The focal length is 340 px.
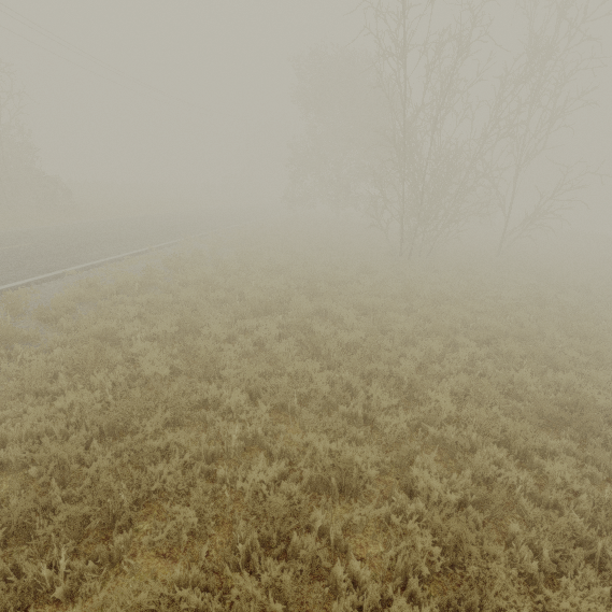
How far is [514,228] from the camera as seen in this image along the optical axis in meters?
21.2

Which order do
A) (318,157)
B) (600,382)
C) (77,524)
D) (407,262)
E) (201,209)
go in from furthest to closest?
(201,209) > (318,157) > (407,262) > (600,382) > (77,524)

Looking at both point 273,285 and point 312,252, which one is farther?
point 312,252

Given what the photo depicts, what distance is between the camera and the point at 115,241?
1634cm

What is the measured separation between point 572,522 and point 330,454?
10.0 ft

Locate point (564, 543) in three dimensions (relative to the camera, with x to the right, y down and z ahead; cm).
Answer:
(287, 264, 371)

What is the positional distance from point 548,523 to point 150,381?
20.5 ft

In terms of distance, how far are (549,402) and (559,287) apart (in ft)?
34.8

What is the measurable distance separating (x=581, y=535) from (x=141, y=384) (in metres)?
6.88

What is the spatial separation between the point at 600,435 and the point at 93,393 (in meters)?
8.75

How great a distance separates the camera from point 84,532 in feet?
12.4

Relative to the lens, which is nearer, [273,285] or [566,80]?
[273,285]

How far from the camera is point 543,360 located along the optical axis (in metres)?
8.86

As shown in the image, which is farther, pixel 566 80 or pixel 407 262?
pixel 566 80

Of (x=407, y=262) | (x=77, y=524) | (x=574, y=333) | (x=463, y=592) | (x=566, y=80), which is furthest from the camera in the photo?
(x=566, y=80)

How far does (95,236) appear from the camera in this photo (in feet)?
55.5

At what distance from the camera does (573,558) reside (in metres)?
3.67

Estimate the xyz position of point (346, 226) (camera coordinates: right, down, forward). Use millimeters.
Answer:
(3631, -7006, 30782)

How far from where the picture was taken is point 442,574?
3.31 m

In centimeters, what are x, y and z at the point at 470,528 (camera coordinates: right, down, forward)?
(195, 264, 397)

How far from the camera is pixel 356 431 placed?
5.27m

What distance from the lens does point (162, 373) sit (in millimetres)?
6108

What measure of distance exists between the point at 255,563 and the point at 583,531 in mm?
3931
